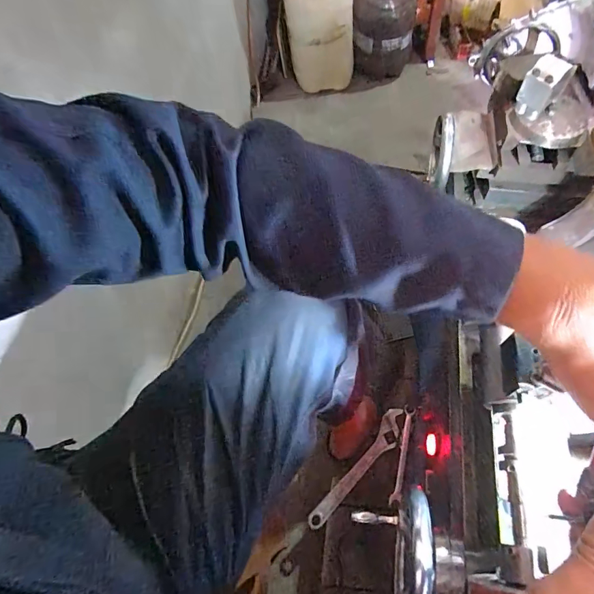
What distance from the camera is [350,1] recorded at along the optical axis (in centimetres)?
133.3

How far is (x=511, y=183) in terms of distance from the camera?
59.7 centimetres

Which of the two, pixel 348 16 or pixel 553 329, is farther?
pixel 348 16

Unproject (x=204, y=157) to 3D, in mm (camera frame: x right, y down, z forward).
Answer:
(-52, -82, 240)

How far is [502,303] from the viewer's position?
0.20 m

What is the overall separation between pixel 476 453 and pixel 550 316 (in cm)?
34.5

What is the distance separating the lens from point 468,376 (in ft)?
1.67

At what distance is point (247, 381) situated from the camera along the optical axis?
0.45 m

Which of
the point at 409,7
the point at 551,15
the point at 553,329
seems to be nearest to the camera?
the point at 553,329

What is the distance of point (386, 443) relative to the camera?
871 mm

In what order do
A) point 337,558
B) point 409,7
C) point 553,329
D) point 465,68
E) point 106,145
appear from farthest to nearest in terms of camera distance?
point 465,68 > point 409,7 > point 337,558 > point 106,145 > point 553,329

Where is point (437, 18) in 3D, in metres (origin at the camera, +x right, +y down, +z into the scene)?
(0.629, -1.254, 1.637)

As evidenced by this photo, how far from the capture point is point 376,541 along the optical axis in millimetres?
825

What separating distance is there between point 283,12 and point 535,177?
128.8cm

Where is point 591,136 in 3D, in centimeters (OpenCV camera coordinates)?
(55.0, -29.9, 64.9)

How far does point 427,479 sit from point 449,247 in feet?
1.60

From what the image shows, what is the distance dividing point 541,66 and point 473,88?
134.5 centimetres

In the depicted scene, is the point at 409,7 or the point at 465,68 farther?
the point at 465,68

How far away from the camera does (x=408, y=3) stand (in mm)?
1360

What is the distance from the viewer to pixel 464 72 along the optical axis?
156.4 cm

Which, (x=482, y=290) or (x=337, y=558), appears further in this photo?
(x=337, y=558)

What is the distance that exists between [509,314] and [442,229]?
6.1 cm

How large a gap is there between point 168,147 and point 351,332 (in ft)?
1.20
